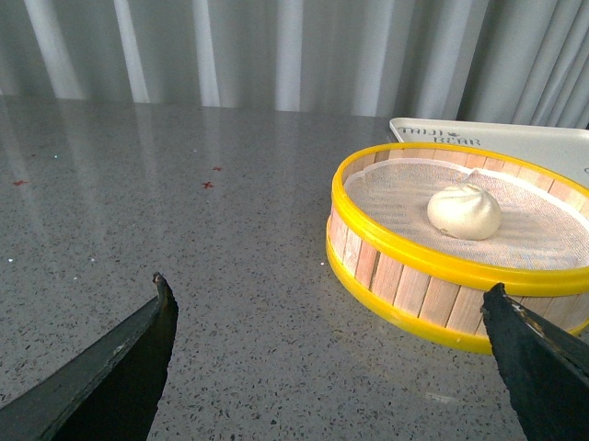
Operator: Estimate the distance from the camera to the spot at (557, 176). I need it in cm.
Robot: Around 33.3 centimeters.
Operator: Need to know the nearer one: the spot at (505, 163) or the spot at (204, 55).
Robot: The spot at (505, 163).
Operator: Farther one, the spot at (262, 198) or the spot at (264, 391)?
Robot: The spot at (262, 198).
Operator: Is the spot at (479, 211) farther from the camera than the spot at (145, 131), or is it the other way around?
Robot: The spot at (145, 131).
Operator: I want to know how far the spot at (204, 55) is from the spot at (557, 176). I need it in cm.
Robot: Around 58.4 centimeters.
